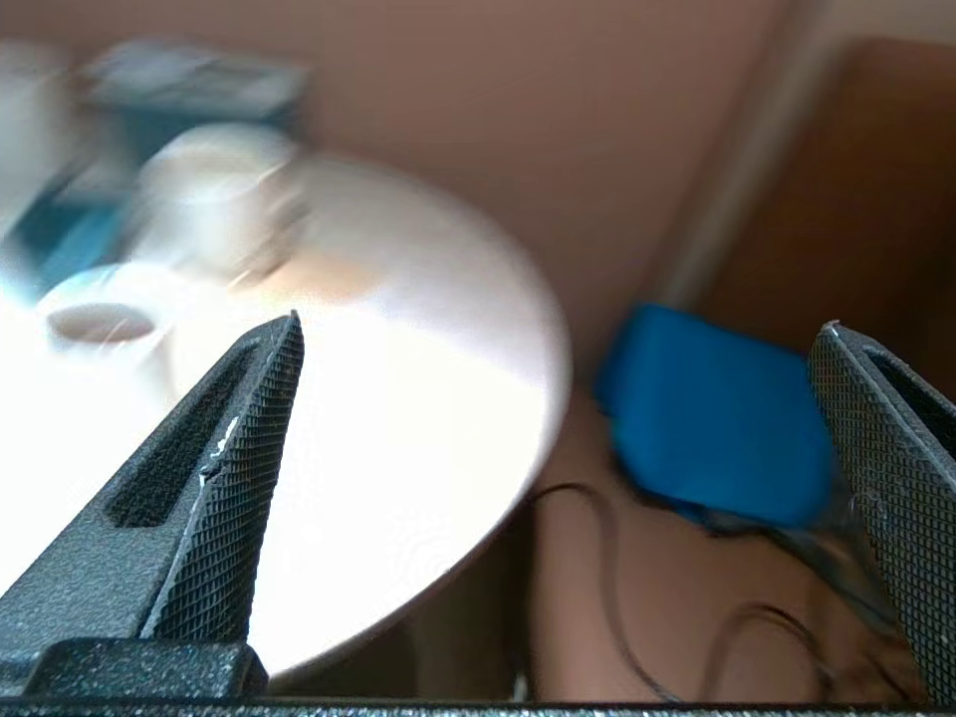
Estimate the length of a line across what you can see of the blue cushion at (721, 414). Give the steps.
Physical size ≈ 25.3 cm
Edges: (686, 514), (750, 336)
Apparent size = √((750 - 686)² + (514 - 336)²) = 189 px
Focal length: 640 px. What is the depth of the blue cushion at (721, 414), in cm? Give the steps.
Distance from the camera = focal length · physical size / apparent size = 640 · 25.3 / 189 = 85.7 cm
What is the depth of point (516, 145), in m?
0.754
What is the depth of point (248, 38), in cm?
65.1
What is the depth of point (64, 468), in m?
0.395
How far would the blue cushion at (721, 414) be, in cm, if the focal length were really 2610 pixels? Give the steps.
Distance from the camera = focal length · physical size / apparent size = 2610 · 25.3 / 189 = 349.4 cm
